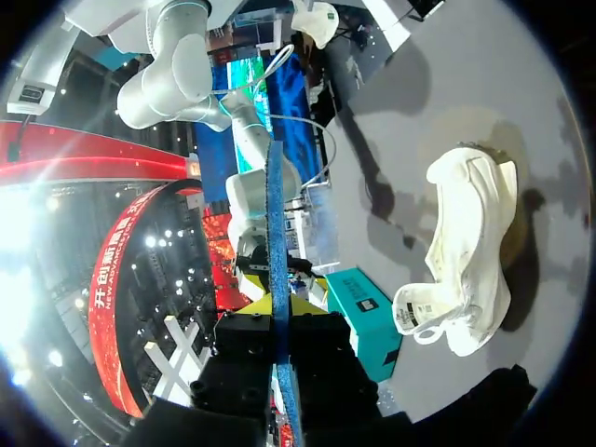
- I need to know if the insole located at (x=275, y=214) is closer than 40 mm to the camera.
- no
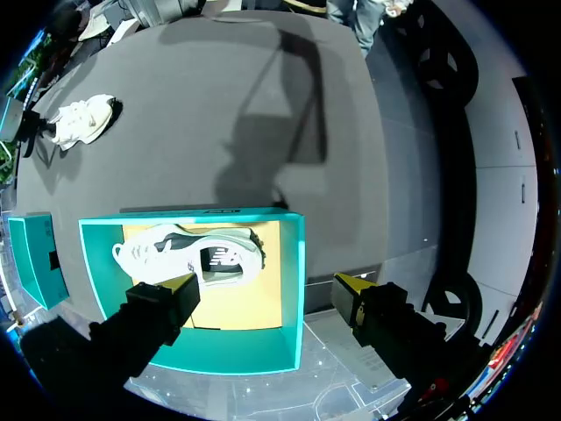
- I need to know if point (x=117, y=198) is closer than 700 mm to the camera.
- yes
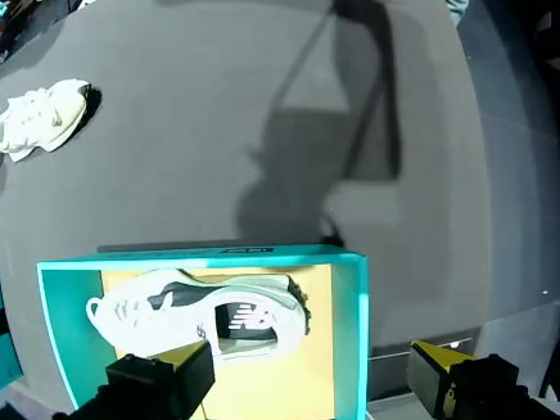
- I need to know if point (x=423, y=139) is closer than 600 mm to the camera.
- yes
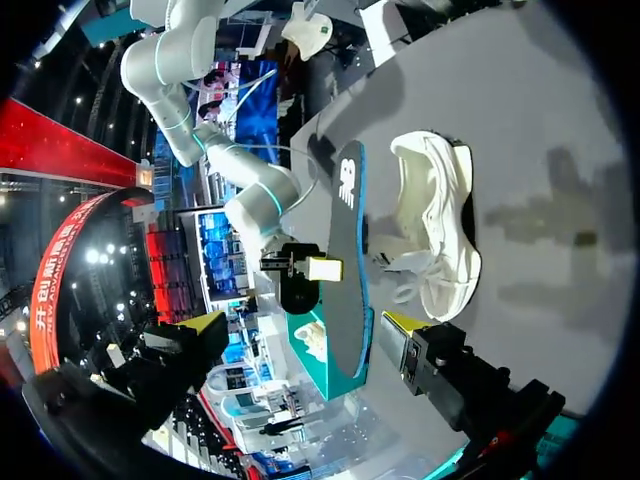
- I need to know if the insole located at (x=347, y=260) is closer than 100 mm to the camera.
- no
